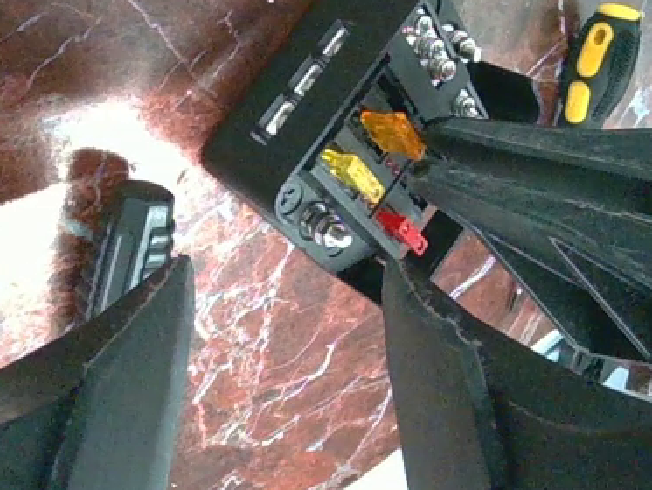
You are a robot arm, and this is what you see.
the red fuse @ (395, 224) fingertip range - 6.6 cm
distance from camera to the yellow-and-black screwdriver - 28.1 cm
the yellow-and-black screwdriver left/right of gripper - Right
